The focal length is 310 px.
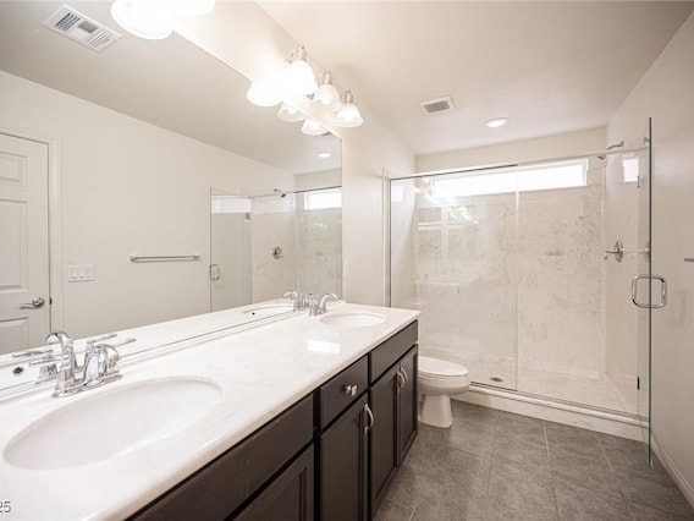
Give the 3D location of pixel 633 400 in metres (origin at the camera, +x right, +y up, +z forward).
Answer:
(2.06, -1.01, 2.35)

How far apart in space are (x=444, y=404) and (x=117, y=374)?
205 cm

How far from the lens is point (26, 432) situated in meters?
0.63

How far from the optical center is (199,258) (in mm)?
1213

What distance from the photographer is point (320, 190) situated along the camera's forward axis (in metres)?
2.01

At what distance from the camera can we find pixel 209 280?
1.26 metres

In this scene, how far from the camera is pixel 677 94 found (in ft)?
5.69

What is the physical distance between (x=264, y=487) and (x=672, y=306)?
2218 mm

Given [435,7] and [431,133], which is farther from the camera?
[431,133]

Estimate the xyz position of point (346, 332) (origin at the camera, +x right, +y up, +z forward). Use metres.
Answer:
(-0.01, -0.34, 1.47)

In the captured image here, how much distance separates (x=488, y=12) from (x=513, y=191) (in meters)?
1.90

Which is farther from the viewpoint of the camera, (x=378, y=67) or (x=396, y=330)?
(x=378, y=67)

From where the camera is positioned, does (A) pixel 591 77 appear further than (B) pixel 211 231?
Yes

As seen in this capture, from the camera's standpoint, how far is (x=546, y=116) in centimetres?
274

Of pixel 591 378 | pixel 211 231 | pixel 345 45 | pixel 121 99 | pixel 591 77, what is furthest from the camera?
pixel 591 378

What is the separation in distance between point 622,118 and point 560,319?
5.94ft

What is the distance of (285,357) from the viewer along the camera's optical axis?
110 centimetres

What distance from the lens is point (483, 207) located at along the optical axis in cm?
319

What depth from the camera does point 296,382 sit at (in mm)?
889

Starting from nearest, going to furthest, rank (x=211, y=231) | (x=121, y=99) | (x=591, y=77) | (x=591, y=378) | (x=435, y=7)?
(x=121, y=99) → (x=211, y=231) → (x=435, y=7) → (x=591, y=77) → (x=591, y=378)

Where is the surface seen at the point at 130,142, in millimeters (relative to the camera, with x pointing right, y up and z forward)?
(-707, 384, 975)

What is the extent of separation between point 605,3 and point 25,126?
7.60 ft

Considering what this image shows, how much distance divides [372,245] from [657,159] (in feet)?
6.17
